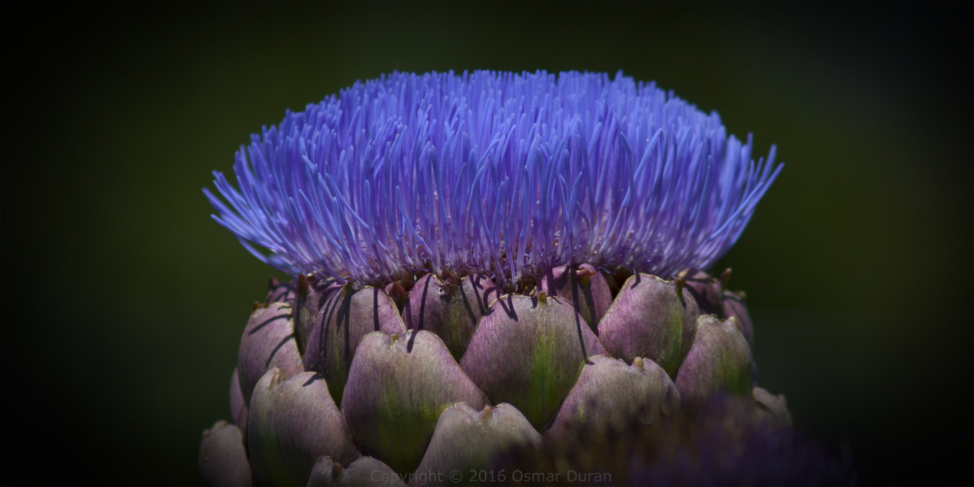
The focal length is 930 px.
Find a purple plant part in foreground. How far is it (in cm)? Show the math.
Position in the image: (492, 180)
Endpoints: (208, 192), (780, 169)
Span in pixels = sqrt((780 - 208)^2 + (192 - 169)^2) = 572 px
Actual span ≈ 9.5 cm
Distance from the camera = focal length * actual span / span in pixels = 930 * 9.5 / 572 = 15.4 cm
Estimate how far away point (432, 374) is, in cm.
14.1
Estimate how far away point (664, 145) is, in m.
0.153
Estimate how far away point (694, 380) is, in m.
0.150
